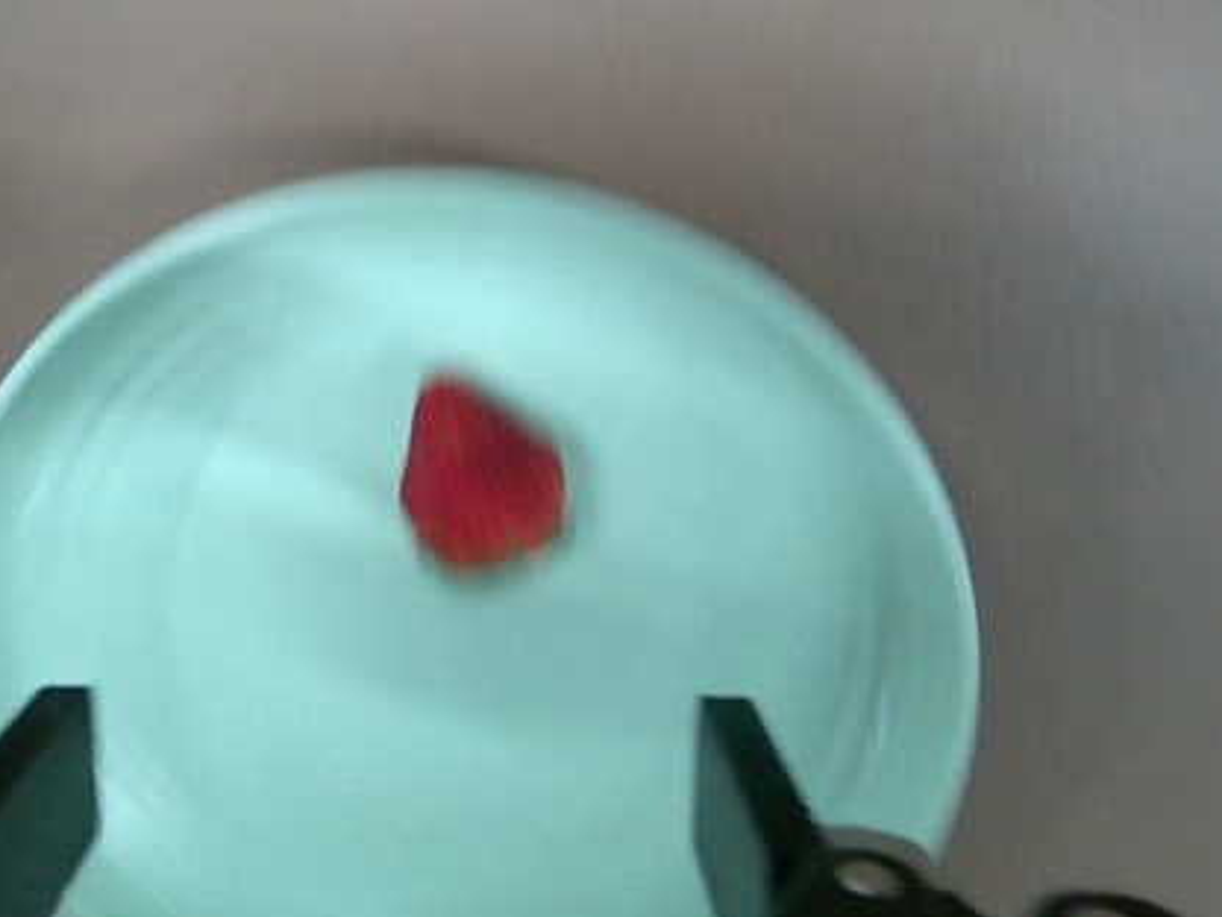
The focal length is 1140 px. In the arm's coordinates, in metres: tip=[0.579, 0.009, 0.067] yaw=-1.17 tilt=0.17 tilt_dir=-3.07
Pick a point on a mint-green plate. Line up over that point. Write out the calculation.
Mint-green plate: pixel (395, 789)
Going straight down, the gripper lands at: (436, 554)
Error right in the picture ~ -0.011 m
Error up in the picture ~ -0.056 m
Picture right, in the arm's axes = (cos(yaw), sin(yaw)) = (cos(-1.17), sin(-1.17)) = (0.390, -0.921)
Picture up, in the arm's axes = (-sin(yaw), cos(yaw)) = (0.921, 0.390)
Move = error right * picture right + error up * picture up = -0.011 * (0.390, -0.921) + (-0.056) * (0.921, 0.390) = (-0.056, -0.012) m
Target = tip + move = (0.579, 0.009) + (-0.056, -0.012) = (0.523, -0.003) m
Length of the move = sqrt((-0.056)**2 + (-0.012)**2) = 0.057 m
Lined up already (within 0.02 m)? 0.057 >= 0.02, so no
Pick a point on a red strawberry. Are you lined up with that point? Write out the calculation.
Red strawberry: pixel (480, 489)
Going straight down, the gripper lands at: (436, 554)
Error right in the picture ~ 0.011 m
Error up in the picture ~ 0.026 m
Picture right, in the arm's axes = (cos(yaw), sin(yaw)) = (cos(-1.17), sin(-1.17)) = (0.390, -0.921)
Picture up, in the arm's axes = (-sin(yaw), cos(yaw)) = (0.921, 0.390)
Move = error right * picture right + error up * picture up = 0.011 * (0.390, -0.921) + 0.026 * (0.921, 0.390) = (0.028, 0.000) m
Target = tip + move = (0.579, 0.009) + (0.028, 0.000) = (0.607, 0.009) m
Length of the move = sqrt(0.028**2 + 0.000**2) = 0.028 m
Lined up (within 0.02 m)? 0.028 >= 0.02, so no
